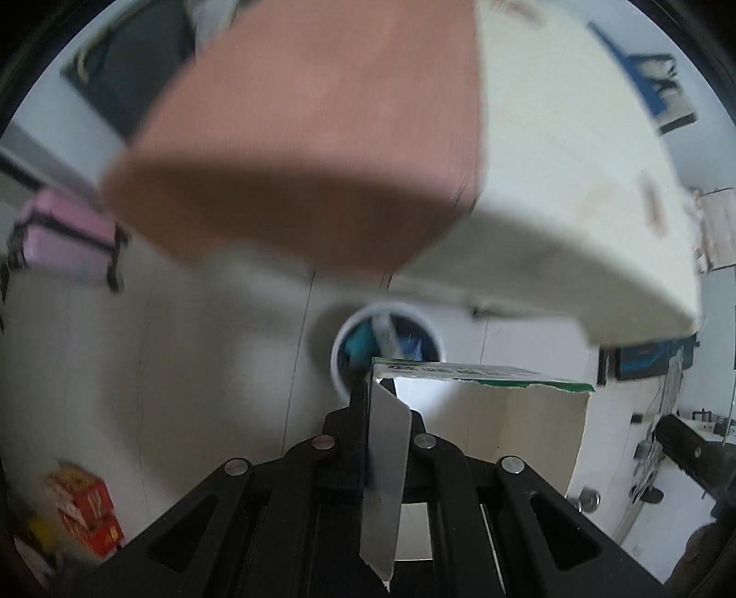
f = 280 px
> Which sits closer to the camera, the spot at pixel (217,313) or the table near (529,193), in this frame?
The table near (529,193), by the look of it.
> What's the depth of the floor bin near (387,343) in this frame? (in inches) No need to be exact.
23 in or so.
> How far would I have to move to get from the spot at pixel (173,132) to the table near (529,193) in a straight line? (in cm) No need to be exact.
About 25 cm.
